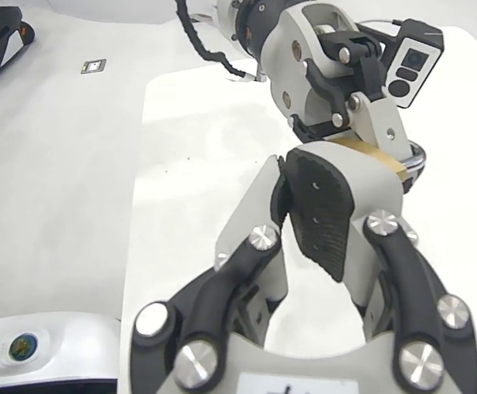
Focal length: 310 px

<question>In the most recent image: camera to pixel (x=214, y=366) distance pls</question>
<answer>Roughly 66 mm.</answer>
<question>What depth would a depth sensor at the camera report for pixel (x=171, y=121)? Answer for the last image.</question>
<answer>It's roughly 478 mm from the lens.</answer>
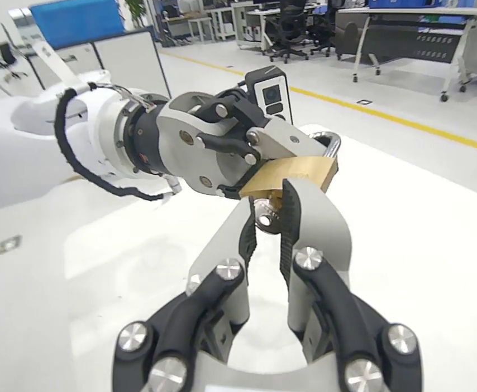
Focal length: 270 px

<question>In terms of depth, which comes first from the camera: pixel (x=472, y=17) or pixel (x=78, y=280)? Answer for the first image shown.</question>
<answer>Pixel (x=78, y=280) is nearer.</answer>
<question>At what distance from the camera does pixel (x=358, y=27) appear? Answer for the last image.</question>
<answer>The camera is 3315 mm from pixel (x=358, y=27).</answer>
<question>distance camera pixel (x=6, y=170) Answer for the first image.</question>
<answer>About 1465 mm.</answer>
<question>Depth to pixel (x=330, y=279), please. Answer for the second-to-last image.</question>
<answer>296 mm from the camera.</answer>
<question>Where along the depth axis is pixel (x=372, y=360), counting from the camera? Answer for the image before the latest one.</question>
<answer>Close to 63 mm.</answer>
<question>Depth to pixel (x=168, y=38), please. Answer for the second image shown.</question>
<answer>5596 mm from the camera.</answer>
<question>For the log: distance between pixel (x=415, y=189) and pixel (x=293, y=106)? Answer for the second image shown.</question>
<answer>I'd say 2556 mm.</answer>
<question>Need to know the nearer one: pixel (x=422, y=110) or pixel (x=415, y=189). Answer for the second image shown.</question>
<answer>I'd say pixel (x=415, y=189).</answer>
